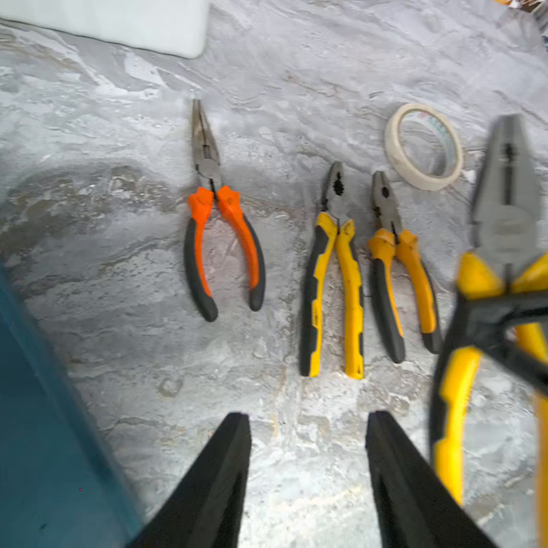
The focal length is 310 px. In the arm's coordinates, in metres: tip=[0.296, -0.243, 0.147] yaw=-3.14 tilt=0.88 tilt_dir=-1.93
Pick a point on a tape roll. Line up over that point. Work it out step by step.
Tape roll: pixel (424, 148)
Spot straight below the gripper: (234, 399)
Gap right in the picture ≈ 0.195 m
Gap up in the picture ≈ 0.245 m
Picture right, in the arm's axes = (cos(yaw), sin(yaw)) = (cos(-3.14), sin(-3.14)) = (-1.000, -0.002)
Picture up, in the arm's axes = (-sin(yaw), cos(yaw)) = (0.002, -1.000)
Move = gap right × picture right + gap up × picture up = 0.195 × (-1.000, -0.002) + 0.245 × (0.002, -1.000) = (-0.195, -0.245) m
New position = tip + move = (0.296, -0.243) + (-0.195, -0.245) = (0.101, -0.488) m
Length of the move = √((-0.195)² + (-0.245)²) = 0.313 m
Already lined up (within 0.02 m)? 0.313 ≥ 0.02, so no
